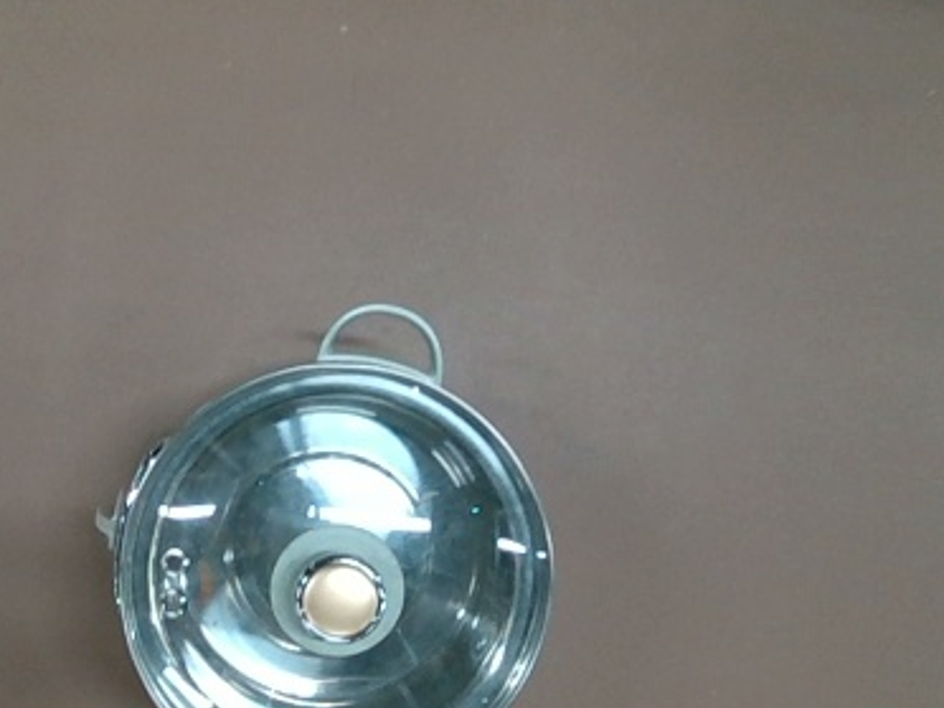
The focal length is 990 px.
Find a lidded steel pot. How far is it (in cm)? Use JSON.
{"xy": [338, 584], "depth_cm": 49.4}
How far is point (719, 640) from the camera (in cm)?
69.2
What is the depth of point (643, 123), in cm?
67.3
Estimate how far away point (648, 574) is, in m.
0.687
